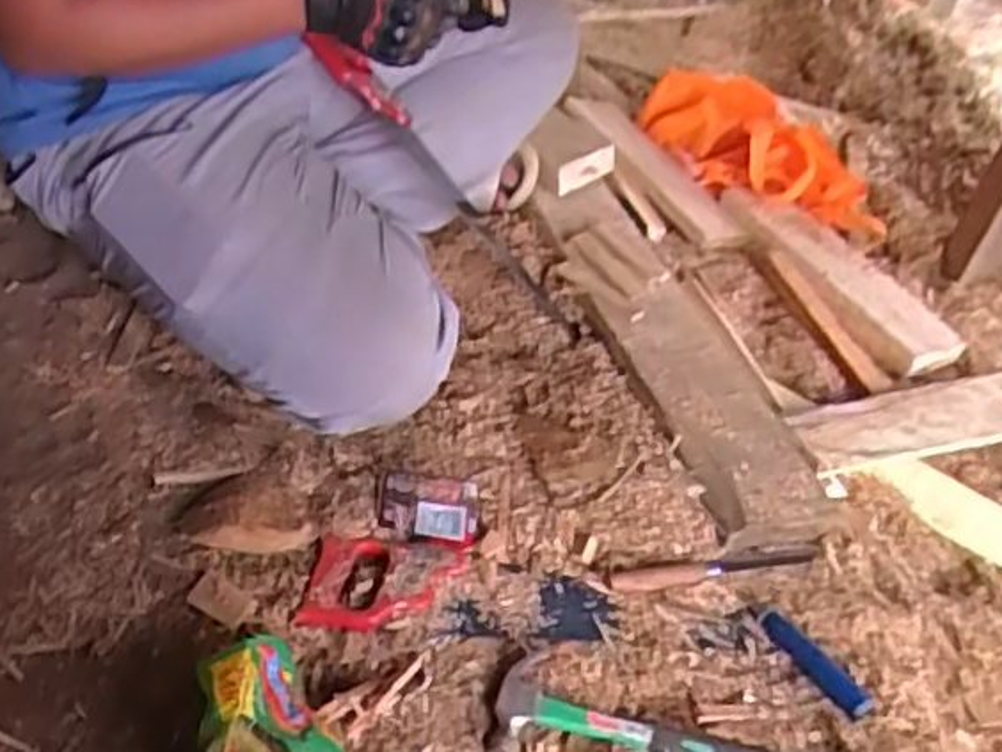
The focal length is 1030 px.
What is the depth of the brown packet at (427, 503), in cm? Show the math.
Edge pixels: (376, 503), (479, 512)
Actual size ≈ 9.8 cm
Apparent size = sqrt((479 - 376)^2 + (512 - 503)^2) = 103 px
Depth = focal length * actual size / apparent size = 1030 * 9.8 / 103 = 98.0 cm
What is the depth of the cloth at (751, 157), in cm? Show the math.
Edge pixels: (663, 73), (877, 245)
Actual size ≈ 38.1 cm
Apparent size = sqrt((877 - 663)^2 + (245 - 73)^2) = 275 px
Depth = focal length * actual size / apparent size = 1030 * 38.1 / 275 = 142.7 cm
